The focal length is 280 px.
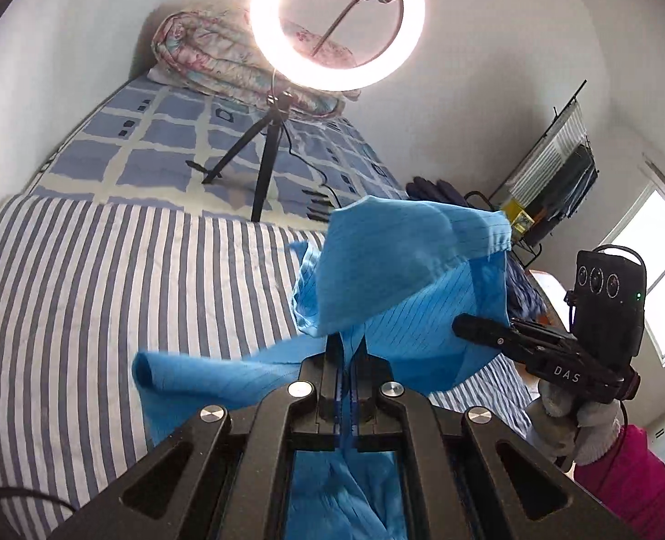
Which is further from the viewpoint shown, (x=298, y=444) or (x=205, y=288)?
(x=205, y=288)

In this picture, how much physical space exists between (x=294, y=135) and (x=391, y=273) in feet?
2.94

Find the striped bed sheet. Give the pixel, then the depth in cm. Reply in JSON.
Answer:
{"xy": [113, 284], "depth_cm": 25.2}

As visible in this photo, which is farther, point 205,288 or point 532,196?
point 532,196

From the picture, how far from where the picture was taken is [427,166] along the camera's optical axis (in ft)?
6.74

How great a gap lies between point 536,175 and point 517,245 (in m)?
1.00

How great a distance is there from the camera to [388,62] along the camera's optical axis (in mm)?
370

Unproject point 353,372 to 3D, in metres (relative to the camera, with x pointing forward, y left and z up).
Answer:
(0.092, -0.007, -0.035)

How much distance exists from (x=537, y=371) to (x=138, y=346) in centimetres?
34.3

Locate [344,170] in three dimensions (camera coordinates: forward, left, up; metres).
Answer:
(0.857, -0.037, 0.315)

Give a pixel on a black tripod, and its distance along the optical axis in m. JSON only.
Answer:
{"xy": [267, 162], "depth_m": 0.430}

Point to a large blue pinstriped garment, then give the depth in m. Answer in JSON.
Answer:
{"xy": [388, 266], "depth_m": 0.100}

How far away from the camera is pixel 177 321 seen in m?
0.28

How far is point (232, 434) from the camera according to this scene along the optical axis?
0.06 meters

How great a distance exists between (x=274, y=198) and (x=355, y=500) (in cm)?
52.0

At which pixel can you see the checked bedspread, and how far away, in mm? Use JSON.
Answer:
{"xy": [159, 142], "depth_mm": 478}

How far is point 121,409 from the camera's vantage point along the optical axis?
0.18m

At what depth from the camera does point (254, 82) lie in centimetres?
80.4

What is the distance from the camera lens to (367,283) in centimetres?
10.0

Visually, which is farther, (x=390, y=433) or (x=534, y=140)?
(x=534, y=140)

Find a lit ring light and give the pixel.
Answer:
[337,28]

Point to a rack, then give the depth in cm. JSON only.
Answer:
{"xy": [553, 174], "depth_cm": 184.9}

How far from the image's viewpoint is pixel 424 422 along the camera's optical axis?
6.2cm
